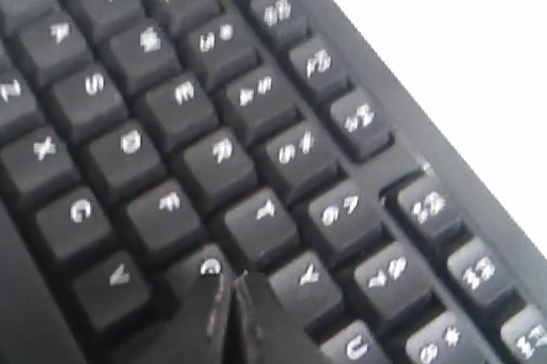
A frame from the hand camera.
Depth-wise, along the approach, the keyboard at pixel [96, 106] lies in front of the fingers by 0.05 metres.
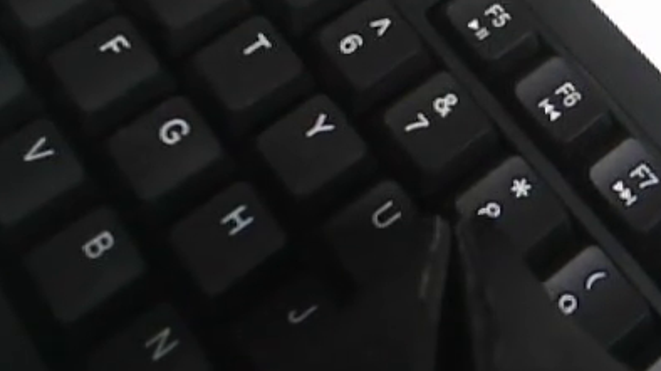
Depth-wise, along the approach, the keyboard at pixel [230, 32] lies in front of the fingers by 0.04 metres.
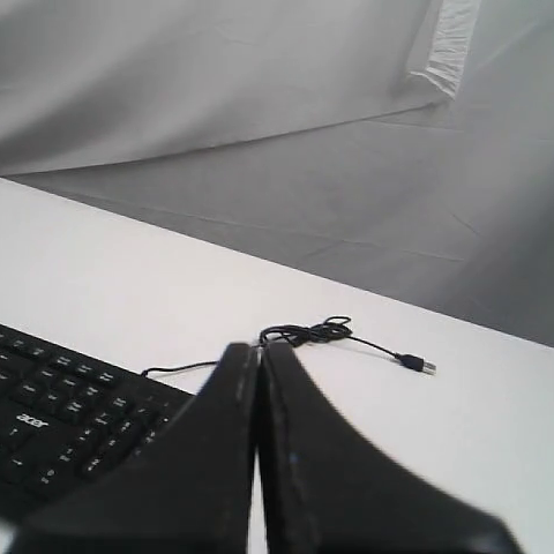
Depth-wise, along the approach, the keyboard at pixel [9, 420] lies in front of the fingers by 0.21 metres.
